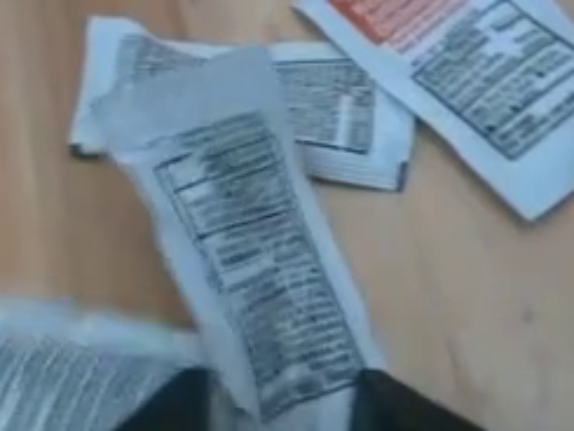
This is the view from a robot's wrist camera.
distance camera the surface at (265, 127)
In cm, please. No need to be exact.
The surface at (265, 127) sits about 13 cm away.

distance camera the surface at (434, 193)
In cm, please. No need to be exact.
The surface at (434, 193) sits about 13 cm away.

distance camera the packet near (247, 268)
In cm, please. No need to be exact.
The packet near (247, 268) sits about 12 cm away.

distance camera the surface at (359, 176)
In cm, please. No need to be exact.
The surface at (359, 176) sits about 13 cm away.

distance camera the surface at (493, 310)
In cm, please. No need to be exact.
The surface at (493, 310) sits about 12 cm away.

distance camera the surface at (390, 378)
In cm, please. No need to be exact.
The surface at (390, 378) sits about 10 cm away.

